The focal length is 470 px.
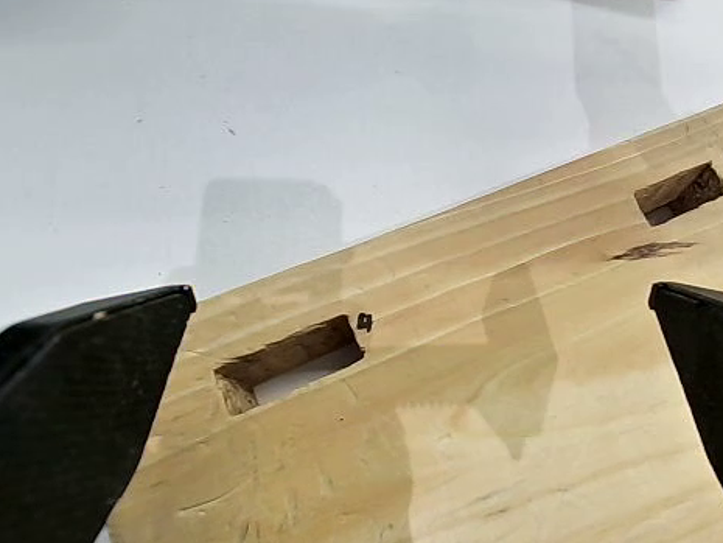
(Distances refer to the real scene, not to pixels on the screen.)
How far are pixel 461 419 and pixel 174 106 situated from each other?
0.15 meters

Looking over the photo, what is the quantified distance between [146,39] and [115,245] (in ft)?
0.27

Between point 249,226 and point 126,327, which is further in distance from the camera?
point 249,226

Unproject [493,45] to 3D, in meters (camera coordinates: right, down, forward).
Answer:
(0.056, -0.095, 0.195)

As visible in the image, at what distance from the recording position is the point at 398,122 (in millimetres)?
180

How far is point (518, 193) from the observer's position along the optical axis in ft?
0.49

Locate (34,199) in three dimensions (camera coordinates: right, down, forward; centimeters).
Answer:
(-10.5, -2.3, 16.6)

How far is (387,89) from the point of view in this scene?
0.18 metres

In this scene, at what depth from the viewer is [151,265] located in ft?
0.53

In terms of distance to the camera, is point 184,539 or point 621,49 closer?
point 184,539

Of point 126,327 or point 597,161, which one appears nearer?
point 126,327

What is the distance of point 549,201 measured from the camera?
0.15 m

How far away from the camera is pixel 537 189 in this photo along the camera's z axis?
149 millimetres

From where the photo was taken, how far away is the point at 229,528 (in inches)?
4.59

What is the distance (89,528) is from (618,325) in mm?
134

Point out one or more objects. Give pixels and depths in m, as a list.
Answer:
- board (520,388): 0.129 m

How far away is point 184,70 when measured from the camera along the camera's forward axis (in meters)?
0.18

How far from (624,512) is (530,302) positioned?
0.06 metres
